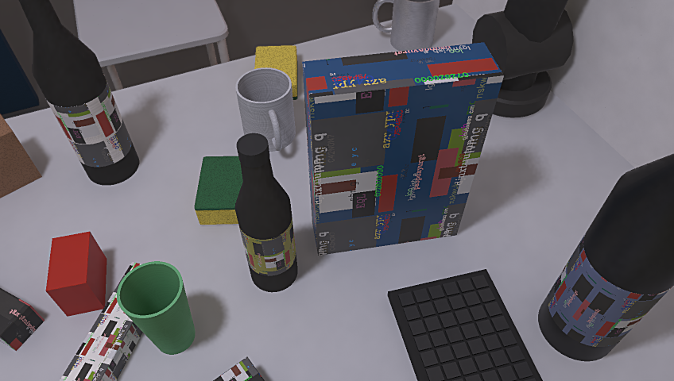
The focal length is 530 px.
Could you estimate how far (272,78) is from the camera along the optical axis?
0.809 meters

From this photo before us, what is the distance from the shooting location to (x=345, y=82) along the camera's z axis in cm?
50.5

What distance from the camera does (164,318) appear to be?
535 mm

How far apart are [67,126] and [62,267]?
0.626ft

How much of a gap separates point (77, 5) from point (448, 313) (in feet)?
5.443

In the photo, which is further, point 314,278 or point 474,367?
point 314,278

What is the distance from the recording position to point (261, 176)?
1.711 feet

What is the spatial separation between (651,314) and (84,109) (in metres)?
0.742

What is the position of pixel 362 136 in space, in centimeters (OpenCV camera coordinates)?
(2.6, -5.6, 54.3)

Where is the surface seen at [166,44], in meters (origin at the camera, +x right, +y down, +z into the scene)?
(-0.513, -0.438, 1.601)

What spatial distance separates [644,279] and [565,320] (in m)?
0.124

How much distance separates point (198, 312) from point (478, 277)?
0.345 metres

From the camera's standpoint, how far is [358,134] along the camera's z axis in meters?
0.540

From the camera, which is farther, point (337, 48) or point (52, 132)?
point (337, 48)

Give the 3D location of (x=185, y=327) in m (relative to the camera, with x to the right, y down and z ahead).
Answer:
(-0.166, 0.150, 0.582)

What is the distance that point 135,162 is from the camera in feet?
2.587

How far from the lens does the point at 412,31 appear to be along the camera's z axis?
0.944 meters

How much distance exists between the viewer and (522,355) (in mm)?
593

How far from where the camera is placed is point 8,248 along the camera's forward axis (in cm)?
70.7

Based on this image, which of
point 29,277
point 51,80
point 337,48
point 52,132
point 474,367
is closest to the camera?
point 474,367

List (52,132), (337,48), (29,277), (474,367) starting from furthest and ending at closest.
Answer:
(337,48), (52,132), (29,277), (474,367)

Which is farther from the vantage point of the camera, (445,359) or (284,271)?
(284,271)

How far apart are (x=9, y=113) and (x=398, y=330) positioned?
2.045 m
